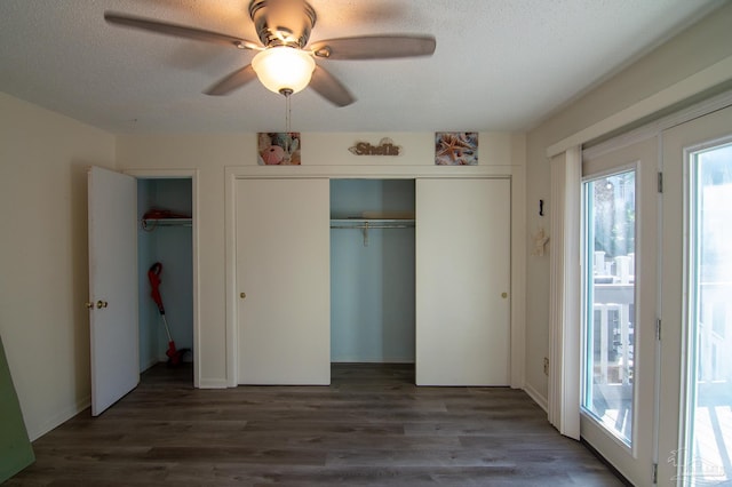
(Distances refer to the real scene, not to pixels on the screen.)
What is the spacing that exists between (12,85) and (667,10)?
3657 mm

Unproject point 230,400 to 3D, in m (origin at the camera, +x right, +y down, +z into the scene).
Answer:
(-1.22, 1.41, 2.84)

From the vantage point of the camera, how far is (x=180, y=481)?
1.91 metres

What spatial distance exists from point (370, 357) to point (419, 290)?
115 centimetres

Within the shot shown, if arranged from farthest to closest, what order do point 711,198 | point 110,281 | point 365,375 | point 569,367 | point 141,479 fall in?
point 365,375, point 110,281, point 569,367, point 141,479, point 711,198

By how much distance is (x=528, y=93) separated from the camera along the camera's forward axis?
217 centimetres

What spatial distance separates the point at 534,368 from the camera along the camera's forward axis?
286cm

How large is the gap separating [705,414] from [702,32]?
5.75 feet

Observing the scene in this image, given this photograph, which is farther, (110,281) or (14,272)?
(110,281)

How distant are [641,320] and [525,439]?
1.18 m

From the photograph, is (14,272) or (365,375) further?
(365,375)

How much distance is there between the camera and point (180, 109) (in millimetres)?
2451

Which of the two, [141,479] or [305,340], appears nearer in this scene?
[141,479]

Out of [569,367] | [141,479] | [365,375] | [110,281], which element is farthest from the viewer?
[365,375]

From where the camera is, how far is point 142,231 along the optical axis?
140 inches

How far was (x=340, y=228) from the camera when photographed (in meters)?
3.65

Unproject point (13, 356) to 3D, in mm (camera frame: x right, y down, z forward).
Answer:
(-2441, 779, 2188)

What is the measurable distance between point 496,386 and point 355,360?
1529 mm

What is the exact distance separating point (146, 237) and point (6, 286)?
1.52m

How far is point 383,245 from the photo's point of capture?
366 cm

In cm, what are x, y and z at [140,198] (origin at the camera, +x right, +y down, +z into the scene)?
(-251, -50, 352)

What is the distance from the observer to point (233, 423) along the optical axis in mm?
2492

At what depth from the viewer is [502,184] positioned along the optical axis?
3.06 m
